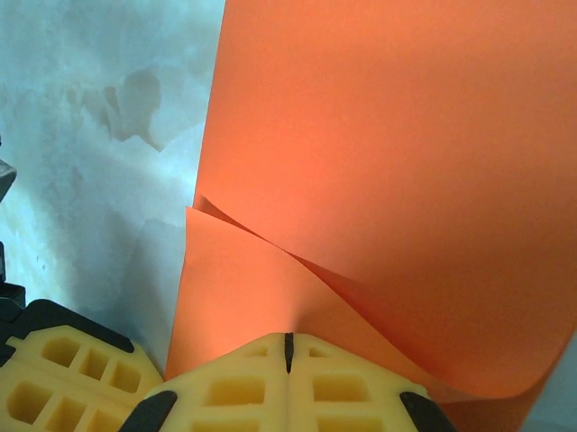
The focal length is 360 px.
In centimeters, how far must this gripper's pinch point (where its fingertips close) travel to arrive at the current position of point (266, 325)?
1.2

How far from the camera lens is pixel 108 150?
0.148 m

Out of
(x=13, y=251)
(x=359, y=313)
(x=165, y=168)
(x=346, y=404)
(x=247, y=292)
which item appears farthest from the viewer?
(x=13, y=251)

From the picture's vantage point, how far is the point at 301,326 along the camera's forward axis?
0.306 feet

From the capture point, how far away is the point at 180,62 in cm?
11.5

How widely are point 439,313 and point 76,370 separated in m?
0.115

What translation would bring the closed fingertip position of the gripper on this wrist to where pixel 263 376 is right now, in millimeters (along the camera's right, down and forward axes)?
(-6, -4, -23)

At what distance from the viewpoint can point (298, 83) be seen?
0.088 metres

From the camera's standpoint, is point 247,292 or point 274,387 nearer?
point 274,387

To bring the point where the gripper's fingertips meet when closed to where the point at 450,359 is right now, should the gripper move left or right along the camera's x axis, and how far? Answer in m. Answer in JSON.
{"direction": "right", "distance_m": 0.033}

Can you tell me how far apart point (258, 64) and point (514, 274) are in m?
0.078

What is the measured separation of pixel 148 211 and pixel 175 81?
0.049m

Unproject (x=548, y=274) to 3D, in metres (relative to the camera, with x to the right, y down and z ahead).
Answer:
(0.045, 0.010, 0.061)

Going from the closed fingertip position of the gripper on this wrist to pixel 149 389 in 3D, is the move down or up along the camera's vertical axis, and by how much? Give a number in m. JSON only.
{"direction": "down", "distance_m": 0.026}

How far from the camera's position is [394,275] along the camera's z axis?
3.06 inches

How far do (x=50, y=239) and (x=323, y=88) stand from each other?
7.16 inches

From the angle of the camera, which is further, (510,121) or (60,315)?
(60,315)

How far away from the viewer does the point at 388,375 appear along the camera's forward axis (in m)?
0.069

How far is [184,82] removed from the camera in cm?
11.4

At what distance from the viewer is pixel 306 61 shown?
0.086m

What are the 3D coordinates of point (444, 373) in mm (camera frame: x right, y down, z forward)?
(32, 32, 73)

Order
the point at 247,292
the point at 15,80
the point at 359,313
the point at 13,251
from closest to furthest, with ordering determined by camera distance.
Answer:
the point at 359,313 → the point at 247,292 → the point at 15,80 → the point at 13,251

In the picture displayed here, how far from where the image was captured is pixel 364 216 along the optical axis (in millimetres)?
81

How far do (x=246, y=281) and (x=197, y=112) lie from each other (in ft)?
0.181

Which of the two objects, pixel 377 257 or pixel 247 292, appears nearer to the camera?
pixel 377 257

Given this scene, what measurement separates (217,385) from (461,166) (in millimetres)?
64

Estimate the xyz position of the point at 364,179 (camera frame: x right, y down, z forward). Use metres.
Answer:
(0.017, -0.009, 0.080)
